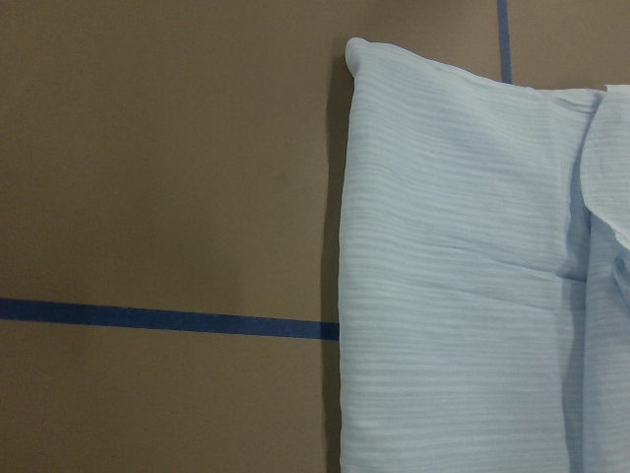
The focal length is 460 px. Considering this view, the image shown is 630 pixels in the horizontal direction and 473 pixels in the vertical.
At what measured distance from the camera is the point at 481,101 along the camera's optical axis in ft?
1.11

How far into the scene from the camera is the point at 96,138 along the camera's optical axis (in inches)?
9.74

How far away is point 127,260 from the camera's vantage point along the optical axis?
0.781 feet

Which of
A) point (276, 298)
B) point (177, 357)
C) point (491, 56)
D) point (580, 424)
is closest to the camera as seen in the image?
point (177, 357)

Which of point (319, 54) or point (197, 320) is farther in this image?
point (319, 54)

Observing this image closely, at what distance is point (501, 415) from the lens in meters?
0.28

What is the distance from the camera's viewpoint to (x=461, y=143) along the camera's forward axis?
32.1cm

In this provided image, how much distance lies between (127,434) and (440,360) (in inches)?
6.90

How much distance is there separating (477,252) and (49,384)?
25.8 cm

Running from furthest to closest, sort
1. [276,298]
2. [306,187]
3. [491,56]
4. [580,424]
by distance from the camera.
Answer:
[491,56], [580,424], [306,187], [276,298]

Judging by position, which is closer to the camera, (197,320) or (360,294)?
(197,320)

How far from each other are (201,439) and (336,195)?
6.14 inches

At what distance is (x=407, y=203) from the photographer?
296 millimetres

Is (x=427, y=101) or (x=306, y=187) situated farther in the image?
(x=427, y=101)

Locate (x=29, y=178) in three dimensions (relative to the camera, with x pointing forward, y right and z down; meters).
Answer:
(0.232, -0.146, -0.031)

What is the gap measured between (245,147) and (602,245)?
10.28 inches

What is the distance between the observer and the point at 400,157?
0.30m

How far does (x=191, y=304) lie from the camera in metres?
0.24

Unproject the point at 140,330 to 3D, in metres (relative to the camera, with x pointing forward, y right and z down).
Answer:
(0.232, -0.089, 0.046)

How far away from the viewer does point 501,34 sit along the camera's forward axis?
1.195 feet

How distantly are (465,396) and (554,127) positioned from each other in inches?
8.71

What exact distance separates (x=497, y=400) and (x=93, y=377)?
9.07 inches

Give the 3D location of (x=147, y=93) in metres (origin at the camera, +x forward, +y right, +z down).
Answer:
(0.262, -0.096, -0.084)
